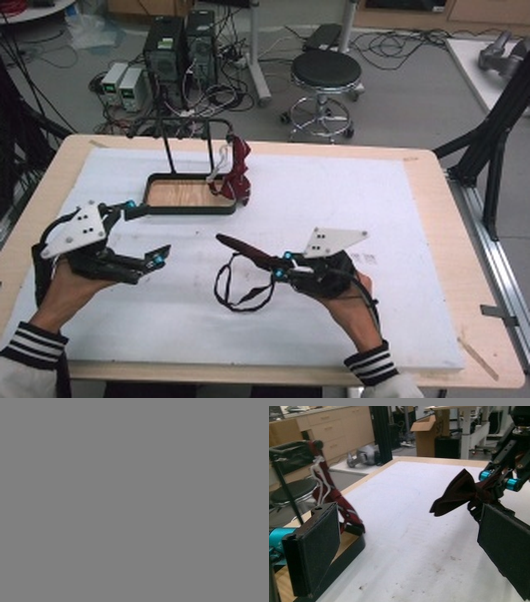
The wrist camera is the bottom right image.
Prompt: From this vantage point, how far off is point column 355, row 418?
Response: approximately 3.06 metres

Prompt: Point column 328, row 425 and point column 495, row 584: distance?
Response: approximately 3.02 metres

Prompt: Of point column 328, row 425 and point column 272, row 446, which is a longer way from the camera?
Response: point column 328, row 425

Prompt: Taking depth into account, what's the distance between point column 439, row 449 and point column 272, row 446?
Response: approximately 1.69 metres

